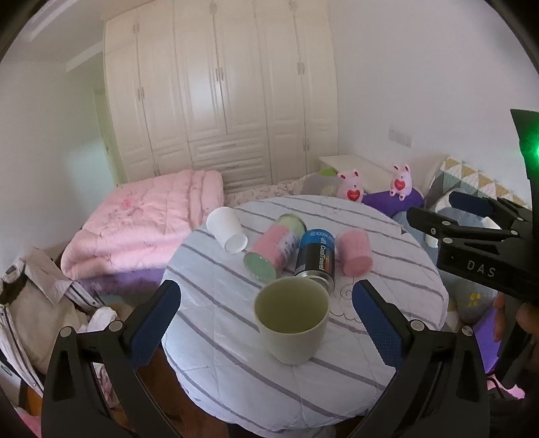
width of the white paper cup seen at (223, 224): 5.8 cm
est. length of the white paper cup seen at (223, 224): 10.3 cm
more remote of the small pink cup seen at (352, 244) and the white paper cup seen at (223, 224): the white paper cup
